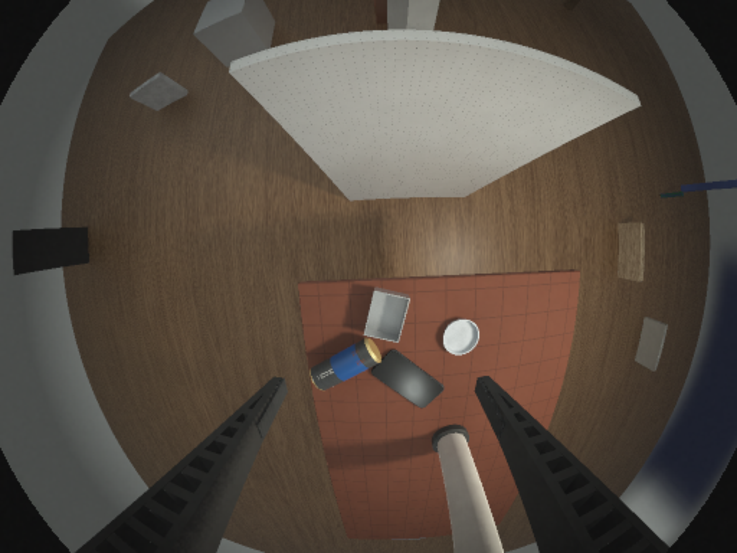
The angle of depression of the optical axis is 81 degrees.
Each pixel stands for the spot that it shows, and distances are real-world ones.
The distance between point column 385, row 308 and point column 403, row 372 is 135 mm.
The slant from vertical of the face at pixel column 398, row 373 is 90 degrees.
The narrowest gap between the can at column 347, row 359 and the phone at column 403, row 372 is 12 mm.
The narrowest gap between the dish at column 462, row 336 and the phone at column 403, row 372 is 64 mm.
